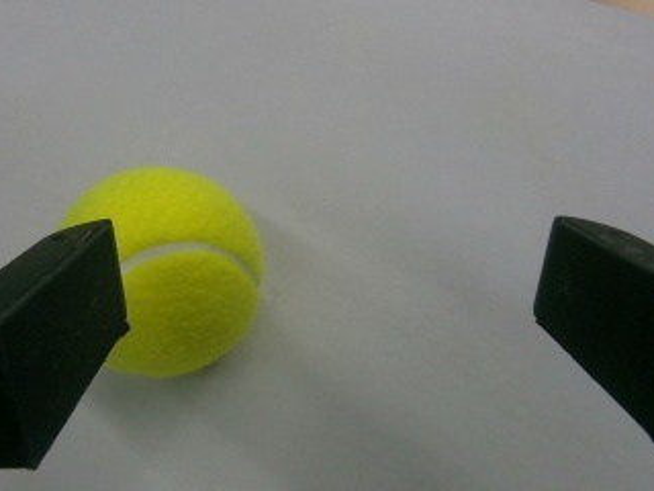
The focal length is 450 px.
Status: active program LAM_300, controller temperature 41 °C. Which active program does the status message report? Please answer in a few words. LAM_300
How far back from the lens is the ball seen at (172, 271), in inches? Round it. Return JSON. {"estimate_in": 4}
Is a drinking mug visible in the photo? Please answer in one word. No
Are the camera and the spot at pixel (638, 93) separated by more than 5 inches? Return JSON. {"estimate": true}
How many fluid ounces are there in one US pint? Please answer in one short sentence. One US pint contains 16 US fluid ounces.
I want to know how far the spot at pixel (115, 295) is from the camera. Give it in inches. Round it. Return JSON. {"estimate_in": 3}
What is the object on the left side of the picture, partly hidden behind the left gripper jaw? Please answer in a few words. A tennis ball
Tell me if the spot at pixel (432, 467) is beyond 9.3 inches from the camera. Return JSON. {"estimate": false}
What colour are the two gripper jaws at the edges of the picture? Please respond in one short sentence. The two gripper jaws are black.
